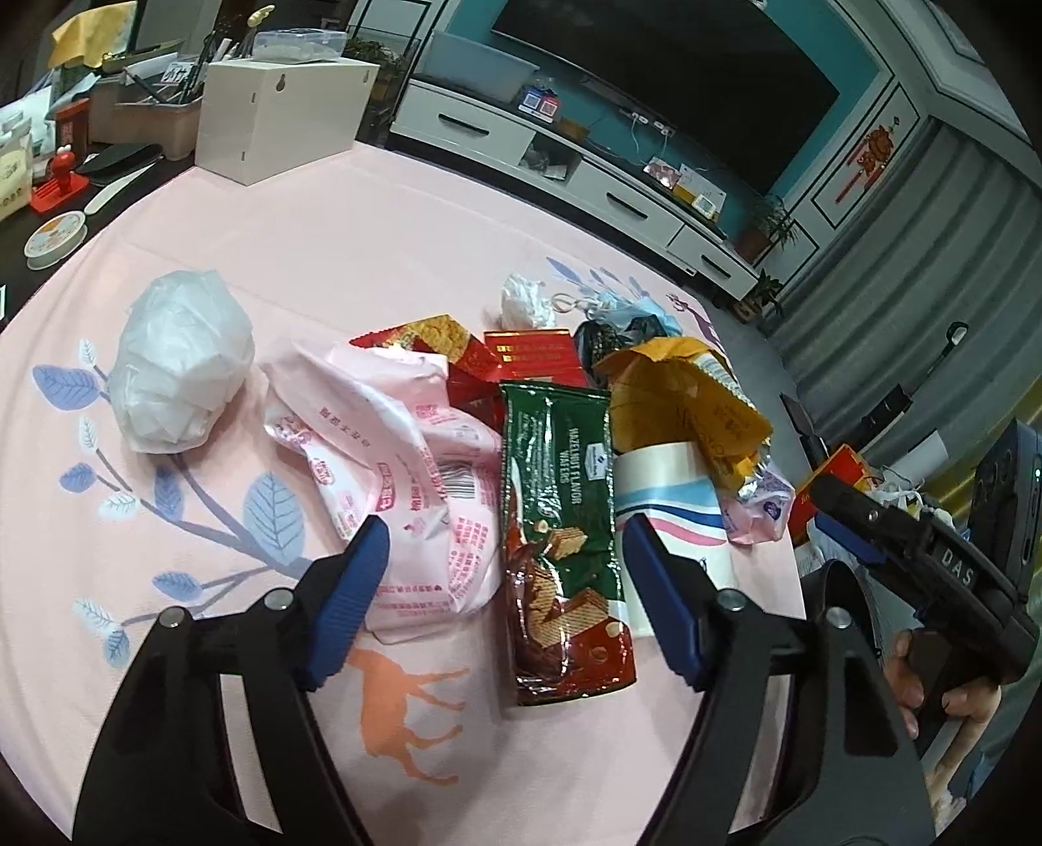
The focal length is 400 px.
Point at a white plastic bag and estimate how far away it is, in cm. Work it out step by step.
Pixel: (526, 306)
Edge pixels: (501, 301), (550, 301)
Apparent span = 550 - 501 = 49 px
Actual span ≈ 3.4 cm
Depth = focal length * actual span / apparent span = 400 * 3.4 / 49 = 27.8 cm
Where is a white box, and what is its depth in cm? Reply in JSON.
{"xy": [269, 118], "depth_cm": 22.5}
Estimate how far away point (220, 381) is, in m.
0.121
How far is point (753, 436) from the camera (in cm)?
14.8
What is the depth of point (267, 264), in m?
0.222
